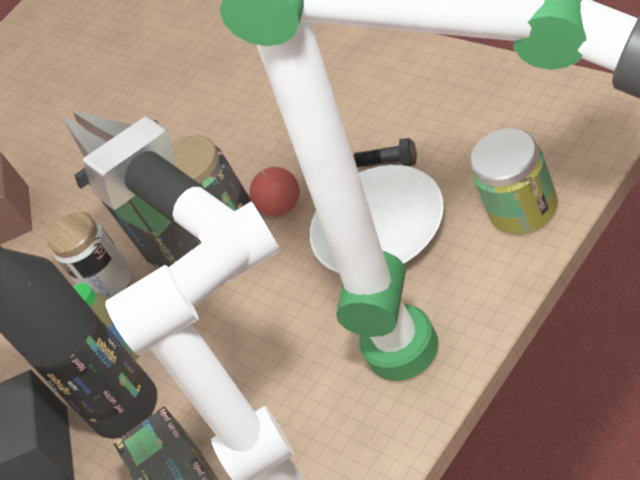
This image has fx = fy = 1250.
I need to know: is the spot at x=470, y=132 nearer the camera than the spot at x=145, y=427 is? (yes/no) no
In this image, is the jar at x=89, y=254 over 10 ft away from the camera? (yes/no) no
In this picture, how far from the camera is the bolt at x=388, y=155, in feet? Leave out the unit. 5.0
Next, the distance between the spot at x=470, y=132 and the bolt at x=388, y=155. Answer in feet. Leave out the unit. 0.3
